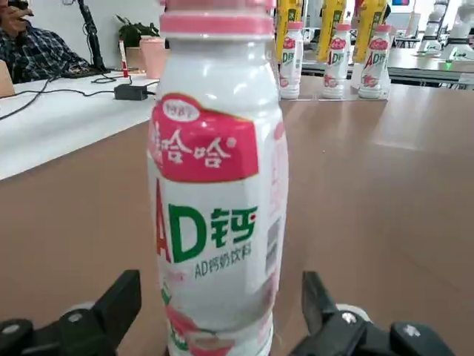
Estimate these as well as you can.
What vertical correction in the tool frame aligns the tool tip with the slim white plastic drink bottle at [218, 153] in m? Round it. Format: JSON Use signs: + is down.
Answer:
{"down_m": -0.07}
what is distance of the slim white plastic drink bottle at [218, 153] to the camera
(in m) Round it. Format: JSON
Answer:
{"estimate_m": 0.10}
